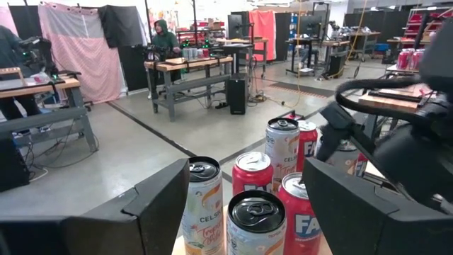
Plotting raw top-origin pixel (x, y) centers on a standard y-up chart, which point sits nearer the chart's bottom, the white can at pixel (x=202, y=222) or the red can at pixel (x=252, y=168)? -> the red can
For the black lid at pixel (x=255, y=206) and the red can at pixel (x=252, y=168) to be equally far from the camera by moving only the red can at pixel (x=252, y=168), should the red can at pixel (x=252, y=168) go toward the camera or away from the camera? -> toward the camera
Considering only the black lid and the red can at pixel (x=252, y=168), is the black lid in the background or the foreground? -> the foreground
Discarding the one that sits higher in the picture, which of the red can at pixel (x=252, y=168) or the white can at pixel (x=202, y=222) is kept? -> the white can
